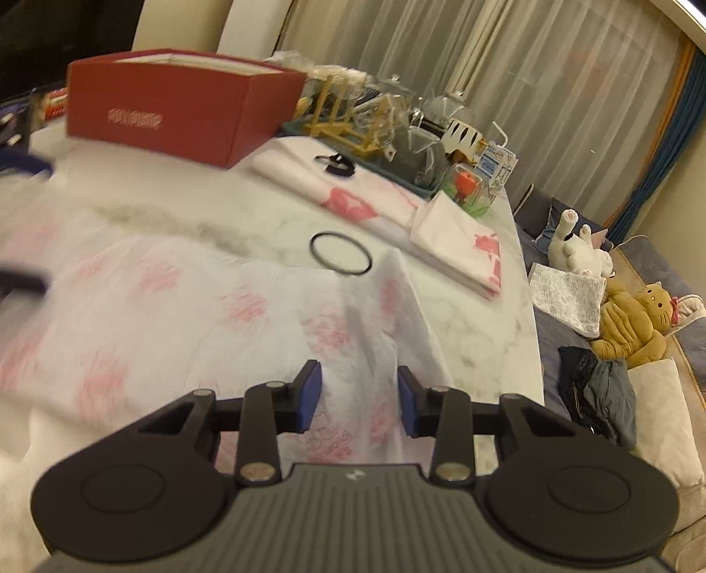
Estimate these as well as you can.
the bag near 375,317 camera distance (inches) = 7.7
the spot at 439,400 range from camera (inches) = 3.6
closest between the spot at 121,340 and the spot at 632,195 = spot at 121,340
depth reading for the spot at 355,342 (inches) = 7.0
the spot at 298,38 distance to camera (inches) = 67.4
the spot at 330,401 distance from viewpoint (inches) = 5.8
